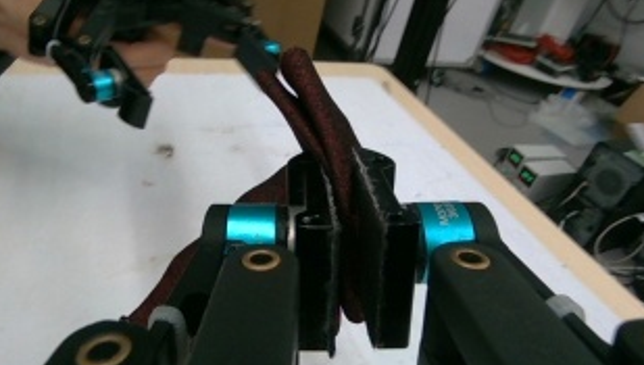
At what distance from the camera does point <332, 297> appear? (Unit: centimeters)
8.7 cm.
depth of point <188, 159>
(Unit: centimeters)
44.4 cm.
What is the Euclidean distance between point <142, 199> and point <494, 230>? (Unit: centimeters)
35.4 cm.
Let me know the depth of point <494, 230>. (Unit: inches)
3.3 in.
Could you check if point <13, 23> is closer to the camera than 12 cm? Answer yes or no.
No.
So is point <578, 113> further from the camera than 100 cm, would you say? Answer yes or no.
Yes.
